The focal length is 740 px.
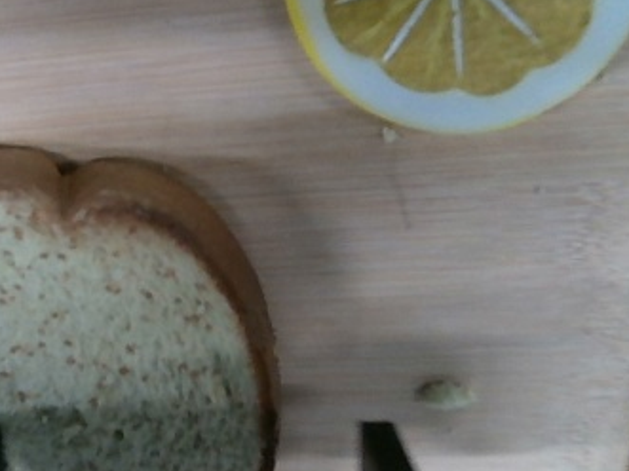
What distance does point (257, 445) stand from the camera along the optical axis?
5.98 inches

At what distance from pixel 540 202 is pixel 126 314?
0.080 m

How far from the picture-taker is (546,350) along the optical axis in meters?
0.160

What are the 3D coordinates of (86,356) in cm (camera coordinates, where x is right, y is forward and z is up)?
(-4.5, 14.2, -2.4)

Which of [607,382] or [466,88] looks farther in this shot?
[607,382]

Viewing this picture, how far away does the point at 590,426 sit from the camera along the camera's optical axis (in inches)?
6.67

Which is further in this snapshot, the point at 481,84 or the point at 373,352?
the point at 373,352

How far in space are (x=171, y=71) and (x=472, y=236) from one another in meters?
0.065

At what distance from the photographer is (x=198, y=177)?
0.141 m

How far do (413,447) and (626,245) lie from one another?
65 mm

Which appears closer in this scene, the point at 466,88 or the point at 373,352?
the point at 466,88

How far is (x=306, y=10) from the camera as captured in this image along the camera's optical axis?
12.1 centimetres

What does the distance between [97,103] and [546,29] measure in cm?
8.0

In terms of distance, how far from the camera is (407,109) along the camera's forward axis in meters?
0.130

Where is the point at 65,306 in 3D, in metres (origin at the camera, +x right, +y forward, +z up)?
(-0.047, 0.136, -0.013)

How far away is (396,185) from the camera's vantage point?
14.1cm

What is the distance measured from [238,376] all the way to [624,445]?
3.49 inches

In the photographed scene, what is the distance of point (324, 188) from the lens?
0.142 metres

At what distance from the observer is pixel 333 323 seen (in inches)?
6.23

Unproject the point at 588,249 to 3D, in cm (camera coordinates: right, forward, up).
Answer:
(5.2, 14.7, -0.2)

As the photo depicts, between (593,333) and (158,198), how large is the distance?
0.302 ft
